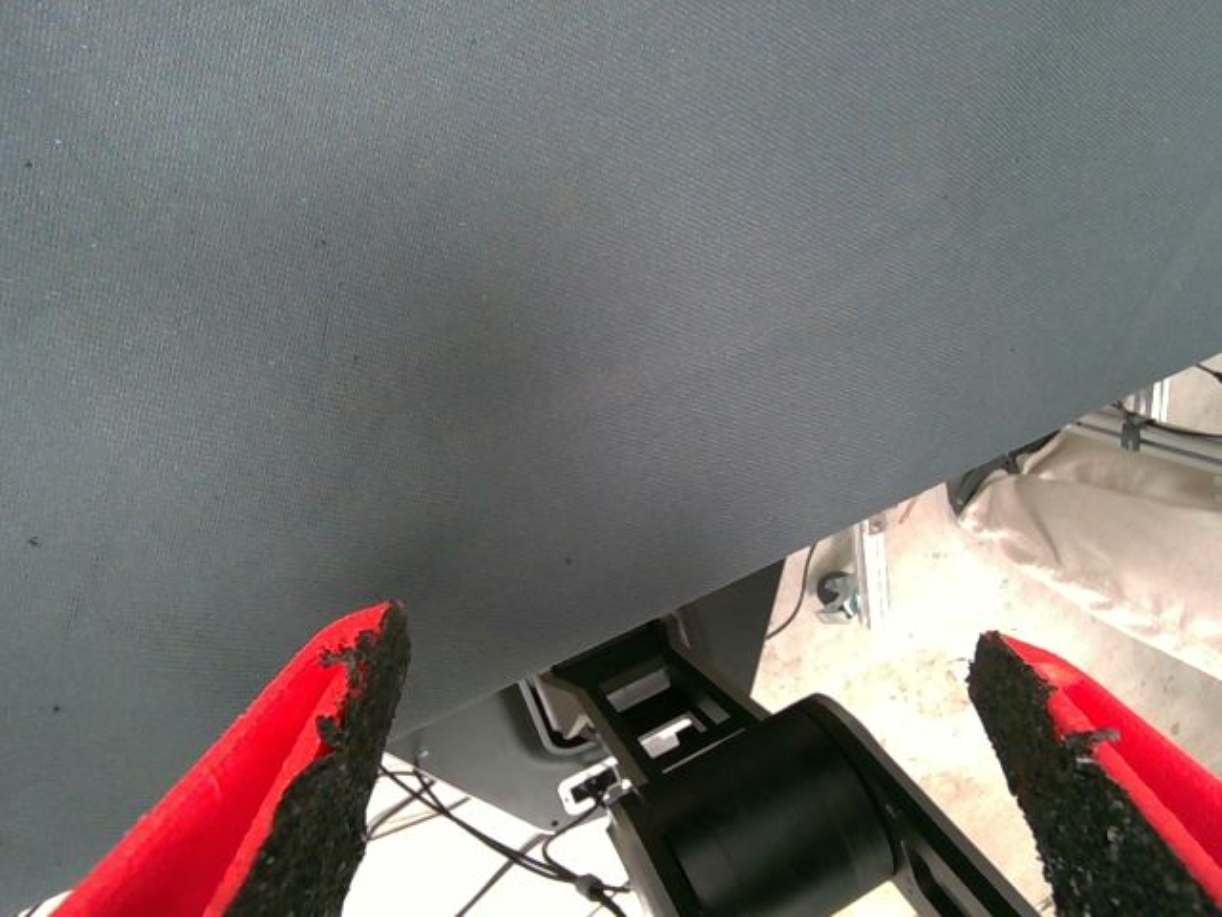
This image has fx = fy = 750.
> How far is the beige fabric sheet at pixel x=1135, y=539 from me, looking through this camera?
101.7 centimeters
